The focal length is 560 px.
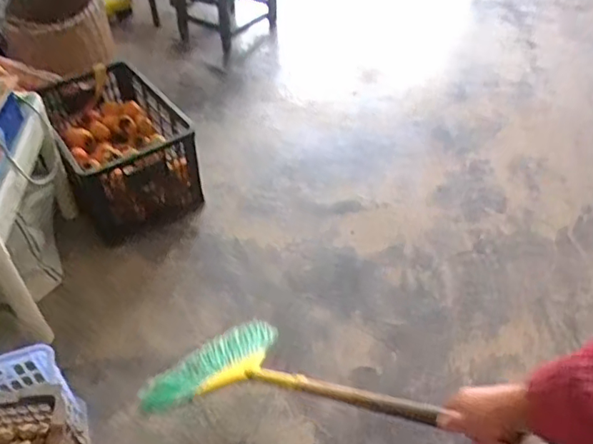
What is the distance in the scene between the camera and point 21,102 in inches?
55.03

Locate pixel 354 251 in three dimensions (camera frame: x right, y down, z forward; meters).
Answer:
(0.170, 0.087, 1.636)

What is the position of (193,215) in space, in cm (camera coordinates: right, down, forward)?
(-31.6, -2.1, 171.5)

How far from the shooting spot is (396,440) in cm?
124.6

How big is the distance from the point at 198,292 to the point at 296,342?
0.315 meters

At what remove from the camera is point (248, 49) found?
8.131 ft

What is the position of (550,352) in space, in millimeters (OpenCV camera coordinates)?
(632, 325, 1395)

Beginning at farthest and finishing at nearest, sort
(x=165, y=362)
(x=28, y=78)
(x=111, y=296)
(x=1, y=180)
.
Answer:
1. (x=28, y=78)
2. (x=111, y=296)
3. (x=165, y=362)
4. (x=1, y=180)

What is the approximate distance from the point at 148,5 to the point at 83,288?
1.583m

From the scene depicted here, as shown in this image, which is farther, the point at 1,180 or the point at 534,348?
the point at 534,348

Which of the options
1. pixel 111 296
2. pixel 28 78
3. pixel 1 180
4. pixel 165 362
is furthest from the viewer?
pixel 28 78

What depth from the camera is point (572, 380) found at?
1.490 ft

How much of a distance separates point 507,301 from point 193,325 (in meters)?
0.844

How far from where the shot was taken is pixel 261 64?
8.193 feet

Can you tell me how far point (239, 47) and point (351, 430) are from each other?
1750mm

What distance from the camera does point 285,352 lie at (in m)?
1.424

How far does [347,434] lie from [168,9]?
206.2cm

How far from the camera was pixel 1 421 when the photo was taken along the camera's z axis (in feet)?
3.124

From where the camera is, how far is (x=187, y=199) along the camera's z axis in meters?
1.693

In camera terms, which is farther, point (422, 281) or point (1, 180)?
point (422, 281)

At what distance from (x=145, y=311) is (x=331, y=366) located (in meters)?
0.499

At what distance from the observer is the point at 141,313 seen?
57.13 inches

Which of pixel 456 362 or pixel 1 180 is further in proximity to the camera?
pixel 456 362
